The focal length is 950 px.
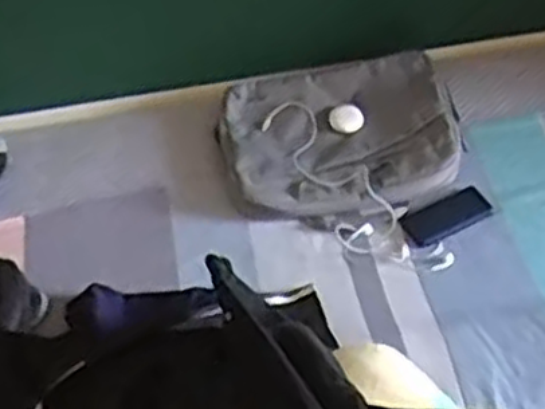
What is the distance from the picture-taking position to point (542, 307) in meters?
1.434

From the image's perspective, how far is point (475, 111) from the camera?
1.852m

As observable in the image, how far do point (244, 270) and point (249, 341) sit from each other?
512 mm

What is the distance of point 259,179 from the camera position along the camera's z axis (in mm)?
1709

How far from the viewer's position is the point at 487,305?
4.824ft

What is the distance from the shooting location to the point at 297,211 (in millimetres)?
1693

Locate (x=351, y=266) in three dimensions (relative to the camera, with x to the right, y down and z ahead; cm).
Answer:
(13.1, 10.3, 158.8)

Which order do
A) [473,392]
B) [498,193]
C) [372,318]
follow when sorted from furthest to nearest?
[498,193] > [372,318] > [473,392]

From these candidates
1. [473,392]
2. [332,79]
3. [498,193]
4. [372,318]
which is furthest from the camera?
[332,79]

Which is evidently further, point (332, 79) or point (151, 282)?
point (332, 79)

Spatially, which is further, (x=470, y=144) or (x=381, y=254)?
(x=470, y=144)

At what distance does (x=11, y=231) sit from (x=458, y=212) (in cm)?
79.5

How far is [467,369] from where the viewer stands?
54.56 inches

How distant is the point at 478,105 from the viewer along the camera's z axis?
1.869 meters

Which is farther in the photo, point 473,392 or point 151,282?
point 151,282

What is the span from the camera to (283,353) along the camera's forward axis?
109.7 cm

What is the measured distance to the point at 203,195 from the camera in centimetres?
177.4

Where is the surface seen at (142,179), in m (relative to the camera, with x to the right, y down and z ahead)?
(-0.240, -0.048, 1.808)

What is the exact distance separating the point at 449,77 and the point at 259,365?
38.60 inches

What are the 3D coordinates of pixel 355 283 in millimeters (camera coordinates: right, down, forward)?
(136, 131, 1568)

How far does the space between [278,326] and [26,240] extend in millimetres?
671

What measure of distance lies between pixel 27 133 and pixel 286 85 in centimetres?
51.0

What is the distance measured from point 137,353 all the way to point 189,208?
1.548 ft
